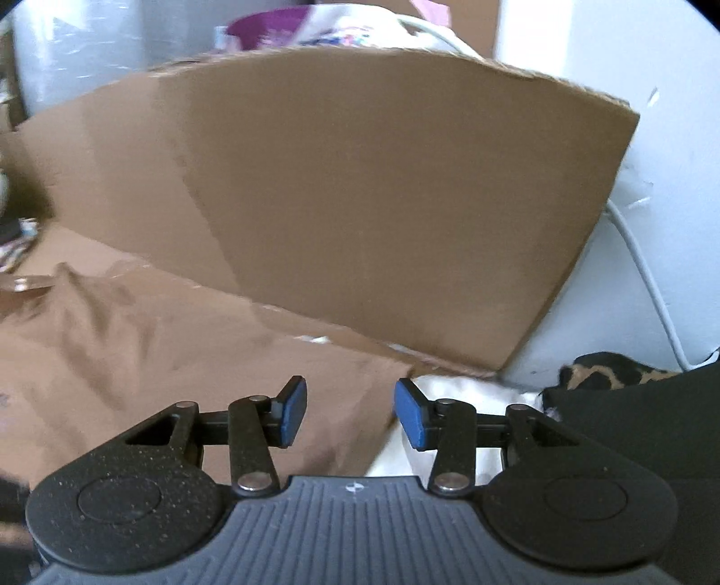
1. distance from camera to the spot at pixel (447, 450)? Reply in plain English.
Its depth is about 3 in.
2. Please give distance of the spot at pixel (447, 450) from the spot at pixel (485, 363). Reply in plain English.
They're about 7 in apart.
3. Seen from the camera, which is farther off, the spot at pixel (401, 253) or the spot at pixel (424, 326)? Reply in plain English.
I think the spot at pixel (424, 326).
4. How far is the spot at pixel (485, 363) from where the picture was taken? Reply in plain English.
Roughly 9 in.
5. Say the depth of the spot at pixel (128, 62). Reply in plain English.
About 9 in.
